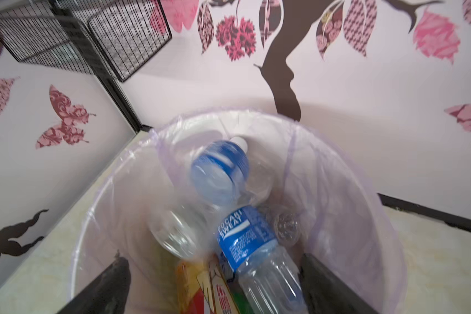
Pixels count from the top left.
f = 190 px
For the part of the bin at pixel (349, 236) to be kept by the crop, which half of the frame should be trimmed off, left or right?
Left

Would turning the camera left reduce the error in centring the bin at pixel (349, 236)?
No

